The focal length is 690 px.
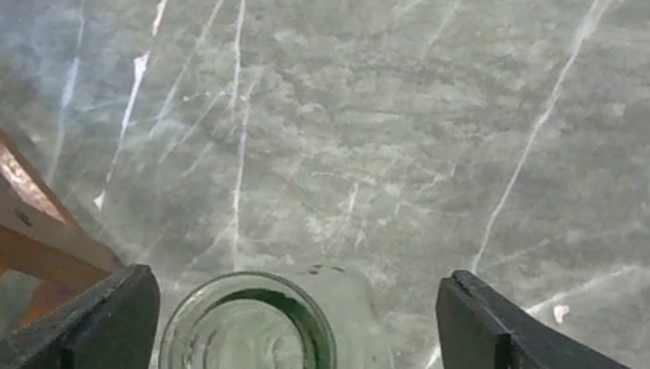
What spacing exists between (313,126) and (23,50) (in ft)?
0.60

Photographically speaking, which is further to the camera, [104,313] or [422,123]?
[422,123]

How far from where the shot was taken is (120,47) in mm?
416

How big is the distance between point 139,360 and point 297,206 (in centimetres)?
25.2

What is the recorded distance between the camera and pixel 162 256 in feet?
1.25

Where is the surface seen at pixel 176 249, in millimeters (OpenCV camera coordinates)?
(-82, 36, 381)

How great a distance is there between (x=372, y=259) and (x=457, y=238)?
0.156 feet

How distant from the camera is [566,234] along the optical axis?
1.230 ft

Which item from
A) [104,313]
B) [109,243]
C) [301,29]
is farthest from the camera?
[301,29]

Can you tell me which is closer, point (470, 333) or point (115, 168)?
point (470, 333)

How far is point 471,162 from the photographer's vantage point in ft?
1.27

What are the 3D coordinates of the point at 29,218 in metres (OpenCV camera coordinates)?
(-0.112, 0.013, 0.261)

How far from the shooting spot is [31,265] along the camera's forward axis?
0.858 feet

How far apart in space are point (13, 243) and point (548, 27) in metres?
0.31

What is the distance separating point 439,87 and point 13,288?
0.25 m

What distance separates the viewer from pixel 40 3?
426 millimetres

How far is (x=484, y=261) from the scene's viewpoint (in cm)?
37.3

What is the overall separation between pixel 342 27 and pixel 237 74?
68mm

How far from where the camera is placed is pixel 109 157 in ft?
1.30

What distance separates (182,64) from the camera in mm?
411

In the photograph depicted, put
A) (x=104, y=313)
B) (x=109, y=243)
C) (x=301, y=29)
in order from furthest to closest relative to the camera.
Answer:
1. (x=301, y=29)
2. (x=109, y=243)
3. (x=104, y=313)

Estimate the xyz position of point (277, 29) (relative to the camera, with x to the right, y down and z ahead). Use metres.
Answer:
(-0.029, -0.092, 0.415)

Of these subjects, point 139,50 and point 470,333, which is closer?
point 470,333
